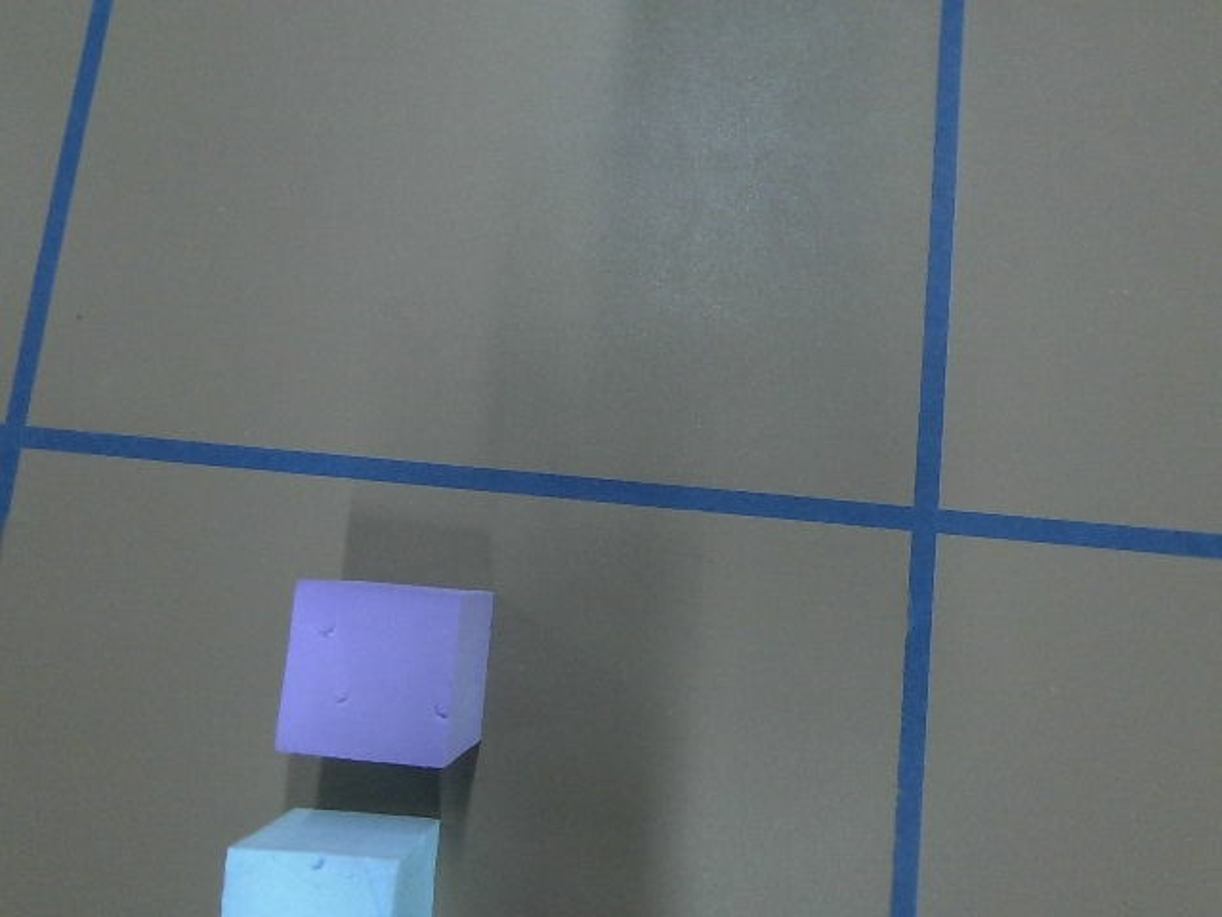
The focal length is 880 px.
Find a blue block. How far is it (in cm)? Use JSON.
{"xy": [316, 864], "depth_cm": 30.0}
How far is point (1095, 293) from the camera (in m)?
0.37
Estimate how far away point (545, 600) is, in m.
0.37
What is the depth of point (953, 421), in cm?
36.6
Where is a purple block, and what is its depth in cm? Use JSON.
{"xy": [388, 660], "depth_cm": 30.9}
